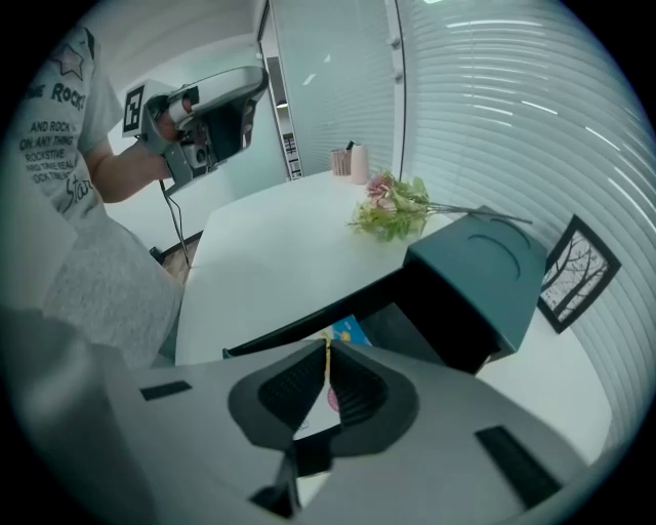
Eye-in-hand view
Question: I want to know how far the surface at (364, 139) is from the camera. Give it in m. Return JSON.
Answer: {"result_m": 0.480}

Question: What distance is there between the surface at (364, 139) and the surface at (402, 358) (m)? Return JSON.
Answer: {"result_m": 0.660}

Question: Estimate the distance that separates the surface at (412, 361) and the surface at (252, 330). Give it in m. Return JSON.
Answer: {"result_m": 0.194}

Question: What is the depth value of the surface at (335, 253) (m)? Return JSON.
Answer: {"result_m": 0.268}

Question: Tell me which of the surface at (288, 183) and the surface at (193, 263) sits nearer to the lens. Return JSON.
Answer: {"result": "surface at (193, 263)"}

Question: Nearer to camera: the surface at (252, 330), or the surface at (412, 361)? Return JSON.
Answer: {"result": "surface at (412, 361)"}

